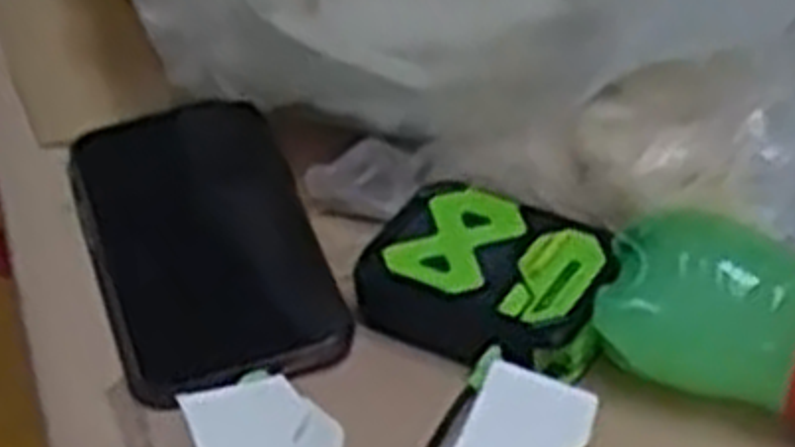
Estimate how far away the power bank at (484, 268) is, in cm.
57.8
